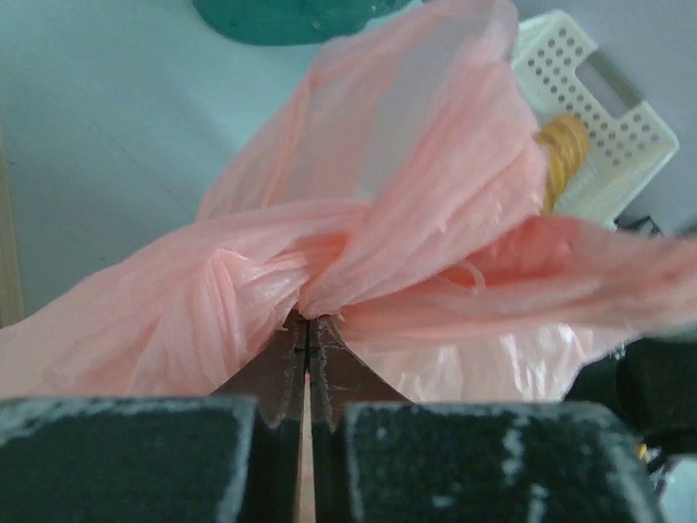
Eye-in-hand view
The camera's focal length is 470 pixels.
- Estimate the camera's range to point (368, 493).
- 3.1 centimetres
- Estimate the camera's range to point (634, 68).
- 55.1 centimetres
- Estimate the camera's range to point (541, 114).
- 60.9 centimetres
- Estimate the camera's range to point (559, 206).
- 54.0 centimetres
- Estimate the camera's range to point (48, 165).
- 31.1 centimetres
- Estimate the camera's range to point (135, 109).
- 36.0 centimetres
